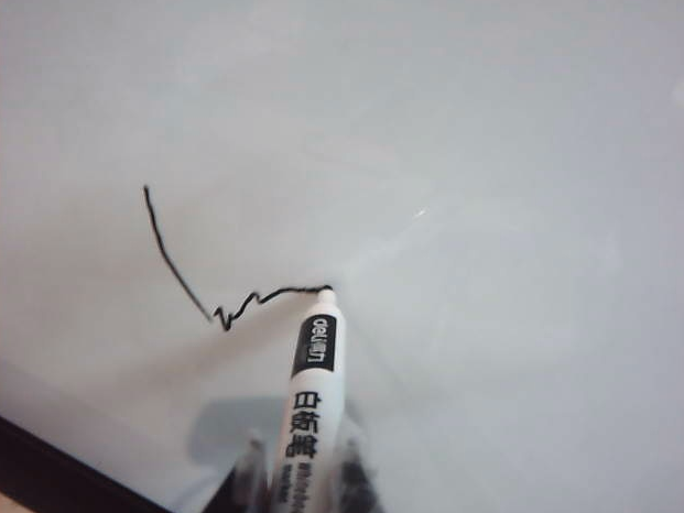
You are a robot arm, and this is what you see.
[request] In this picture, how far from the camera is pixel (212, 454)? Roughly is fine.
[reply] 0.27 m
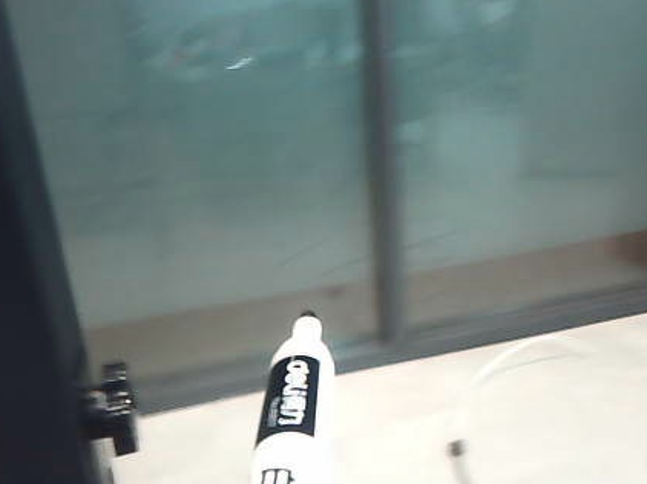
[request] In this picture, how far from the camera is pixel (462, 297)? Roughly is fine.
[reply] 2.03 m
